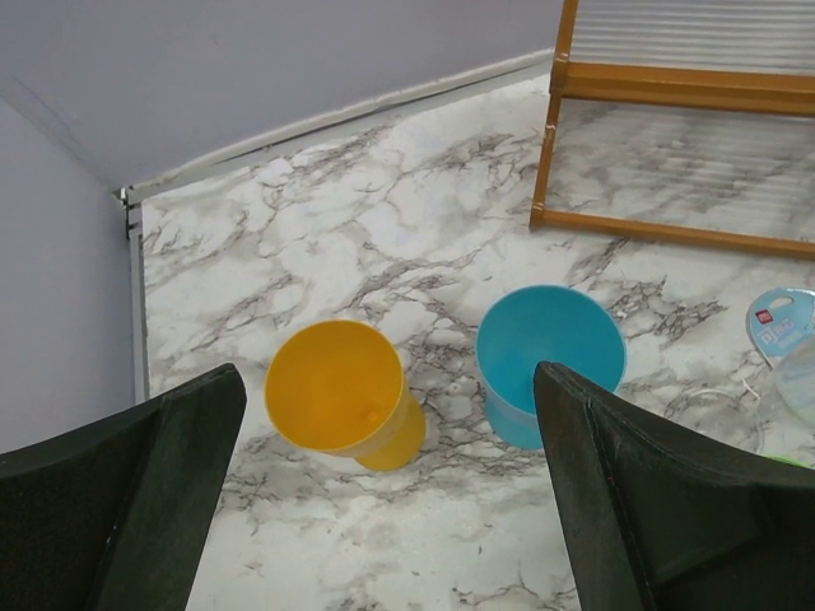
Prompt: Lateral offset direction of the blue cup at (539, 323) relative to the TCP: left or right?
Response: right

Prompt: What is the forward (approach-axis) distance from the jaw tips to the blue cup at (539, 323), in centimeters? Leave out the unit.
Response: 12

